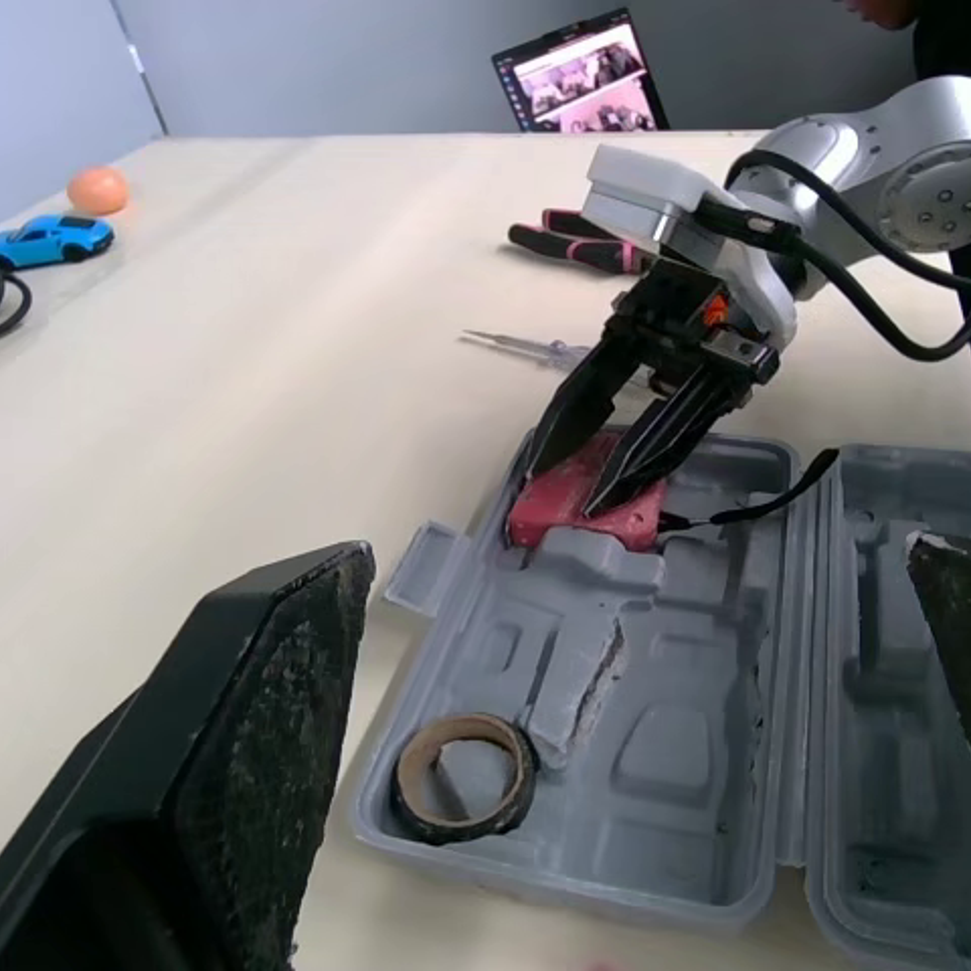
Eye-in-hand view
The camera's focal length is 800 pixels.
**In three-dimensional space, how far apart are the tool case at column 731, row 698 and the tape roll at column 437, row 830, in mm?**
around 96mm

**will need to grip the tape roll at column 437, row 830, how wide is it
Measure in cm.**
around 4.3cm

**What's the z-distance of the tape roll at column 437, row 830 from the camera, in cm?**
around 22.3cm

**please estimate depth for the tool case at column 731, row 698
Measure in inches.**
around 9.8in

